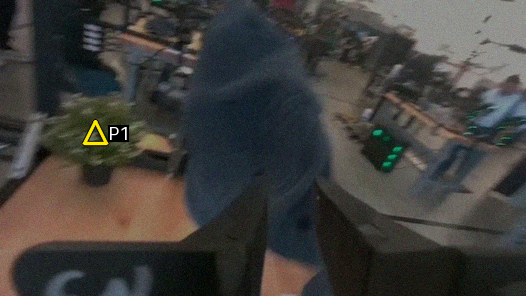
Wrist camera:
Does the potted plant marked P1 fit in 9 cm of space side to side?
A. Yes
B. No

B

